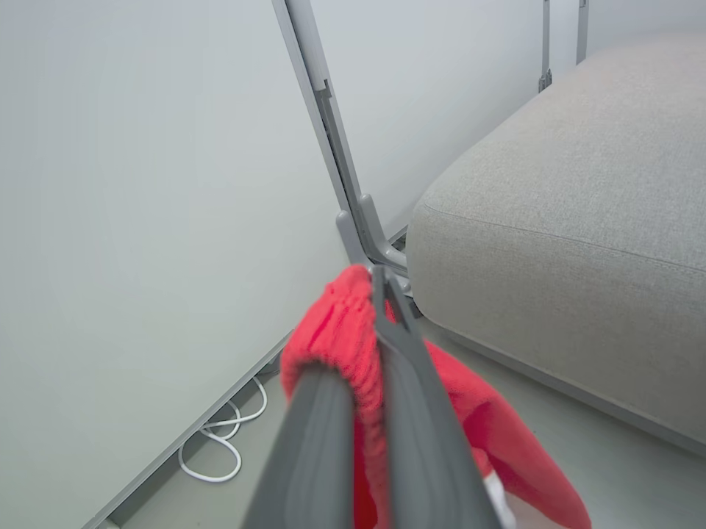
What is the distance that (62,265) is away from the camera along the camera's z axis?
486 millimetres

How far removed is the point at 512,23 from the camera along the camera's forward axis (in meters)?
1.096

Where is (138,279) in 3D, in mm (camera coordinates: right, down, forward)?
(-321, 22, 557)

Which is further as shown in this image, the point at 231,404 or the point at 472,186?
the point at 231,404

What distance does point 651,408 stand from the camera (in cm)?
40.4

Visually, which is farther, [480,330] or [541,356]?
[480,330]

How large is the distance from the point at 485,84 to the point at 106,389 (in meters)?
1.212

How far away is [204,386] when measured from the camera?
0.685m

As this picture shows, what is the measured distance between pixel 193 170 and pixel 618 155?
0.613 m

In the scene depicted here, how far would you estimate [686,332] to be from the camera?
32.8 cm

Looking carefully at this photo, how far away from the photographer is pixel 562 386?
0.512m

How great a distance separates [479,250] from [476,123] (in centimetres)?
79.3

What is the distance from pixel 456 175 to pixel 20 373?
2.214ft

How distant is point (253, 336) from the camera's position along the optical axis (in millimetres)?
730

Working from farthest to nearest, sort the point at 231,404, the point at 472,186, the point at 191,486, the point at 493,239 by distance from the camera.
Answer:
the point at 231,404, the point at 191,486, the point at 472,186, the point at 493,239

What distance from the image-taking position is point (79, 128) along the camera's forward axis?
18.06 inches

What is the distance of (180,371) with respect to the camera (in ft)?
2.108

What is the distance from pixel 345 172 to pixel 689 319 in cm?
64.0

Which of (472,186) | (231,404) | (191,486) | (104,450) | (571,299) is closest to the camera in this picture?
(571,299)

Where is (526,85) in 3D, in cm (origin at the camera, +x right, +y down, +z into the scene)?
(65.0, -67.3, 127.1)

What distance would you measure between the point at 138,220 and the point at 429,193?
44.4 centimetres

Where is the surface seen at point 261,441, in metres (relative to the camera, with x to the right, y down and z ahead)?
(-0.174, 0.340, 0.705)
